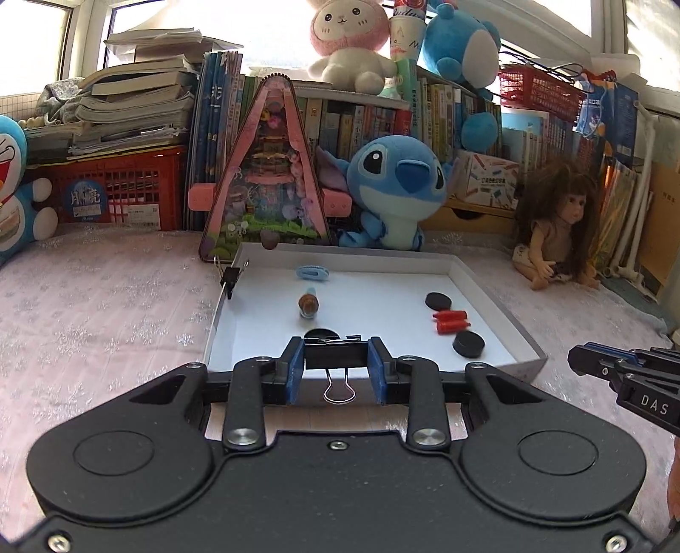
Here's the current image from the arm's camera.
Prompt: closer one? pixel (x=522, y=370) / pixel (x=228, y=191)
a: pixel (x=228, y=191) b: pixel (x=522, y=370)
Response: b

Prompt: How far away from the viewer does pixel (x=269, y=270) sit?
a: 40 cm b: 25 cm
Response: a

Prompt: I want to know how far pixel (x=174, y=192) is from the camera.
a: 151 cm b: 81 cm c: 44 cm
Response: c

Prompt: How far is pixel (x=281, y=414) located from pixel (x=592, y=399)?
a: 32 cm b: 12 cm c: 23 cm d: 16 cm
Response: a

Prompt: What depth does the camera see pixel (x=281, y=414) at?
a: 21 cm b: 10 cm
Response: a

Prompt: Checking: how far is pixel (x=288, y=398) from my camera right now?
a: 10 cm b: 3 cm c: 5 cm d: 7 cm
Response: a

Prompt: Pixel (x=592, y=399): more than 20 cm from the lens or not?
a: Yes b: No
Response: a

